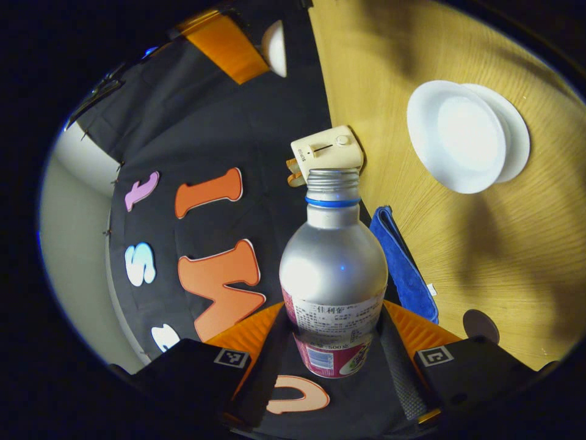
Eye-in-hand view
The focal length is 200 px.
Question: Which one's nearer, the dark round coaster at pixel (x=480, y=324) or the spot at (x=334, y=192)?
A) the spot at (x=334, y=192) B) the dark round coaster at pixel (x=480, y=324)
Answer: A

Question: Which is nearer to us in this shot, the spot at (x=287, y=265) or the spot at (x=392, y=94)?
A) the spot at (x=392, y=94) B) the spot at (x=287, y=265)
Answer: B

Question: Say the depth of the spot at (x=395, y=275).
A) 14.3 centimetres B) 8.6 centimetres C) 23.9 centimetres D) 39.7 centimetres
Answer: D

Question: I need to know: is the spot at (x=271, y=121) over 30 centimetres from the camera?
A) Yes B) No
Answer: A

Question: Work out how far the spot at (x=489, y=268) is from the camera's viewpoint.
A) 11.5 centimetres B) 7.7 centimetres
Answer: A

Question: What's the depth to the spot at (x=223, y=341)?
A) 38.0 centimetres B) 17.8 centimetres C) 81.0 centimetres D) 8.4 centimetres
Answer: D

Question: Not the pixel distance, the real one: how far is the spot at (x=223, y=341) from the dark round coaster at pixel (x=480, y=324)?
A) 16.1 centimetres B) 28.1 centimetres
Answer: B

